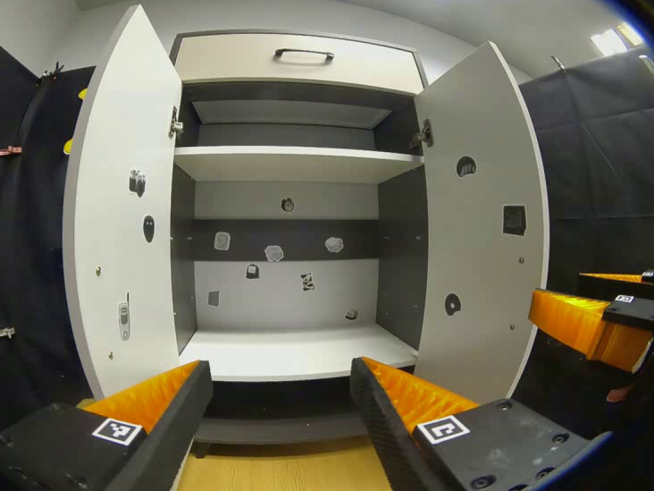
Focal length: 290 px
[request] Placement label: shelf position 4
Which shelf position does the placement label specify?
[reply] The placement label specifies shelf position 4.
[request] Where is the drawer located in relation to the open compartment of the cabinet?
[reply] The drawer is above the open compartment.
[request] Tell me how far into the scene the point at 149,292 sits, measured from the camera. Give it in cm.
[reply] 32 cm
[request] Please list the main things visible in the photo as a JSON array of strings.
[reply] ["cabinet", "open cabinet doors", "drawer", "drawer handle", "shelf", "door hinges", "sticker-like patches", "gripper fingers", "square black-and-white markers", "dark curtains", "wooden floor"]
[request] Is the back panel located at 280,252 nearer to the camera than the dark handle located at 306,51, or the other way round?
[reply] the dark handle
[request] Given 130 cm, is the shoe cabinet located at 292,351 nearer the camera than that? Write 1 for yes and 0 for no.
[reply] 1
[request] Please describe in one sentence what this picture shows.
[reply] The picture shows a white and dark grey cabinet with both doors open, sticker-like patches on its inner surfaces, and black and orange gripper fingers in the foreground.
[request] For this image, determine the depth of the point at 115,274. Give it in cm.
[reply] 23 cm
